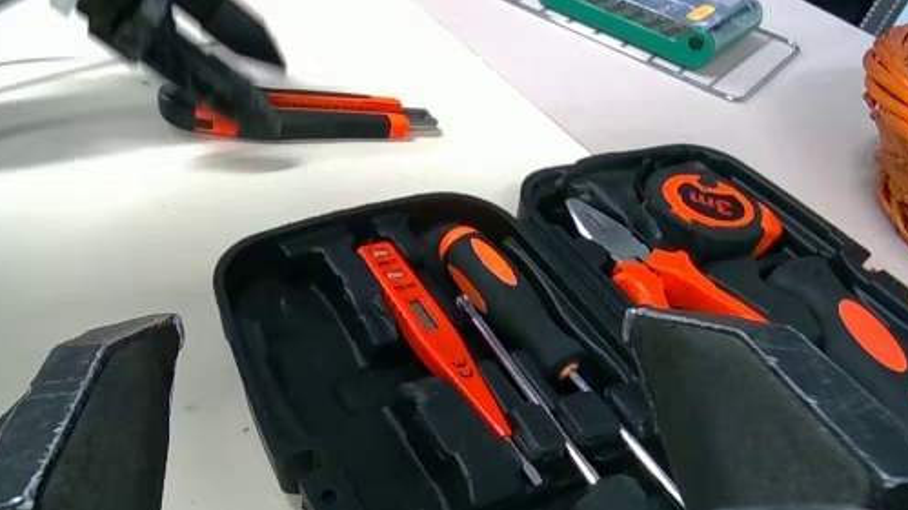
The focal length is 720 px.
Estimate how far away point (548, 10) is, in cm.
58.4
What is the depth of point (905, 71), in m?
0.377
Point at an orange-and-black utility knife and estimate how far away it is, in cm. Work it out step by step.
Location: (306, 113)
Opposite edges: (296, 141), (298, 90)
Size in the image = √((298 − 296)² + (141 − 90)²) = 51 px
Real size ≈ 2.7 cm
Depth = focal length × real size ÷ size in the image = 720 × 2.7 ÷ 51 = 38.1 cm
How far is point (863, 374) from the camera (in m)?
0.278
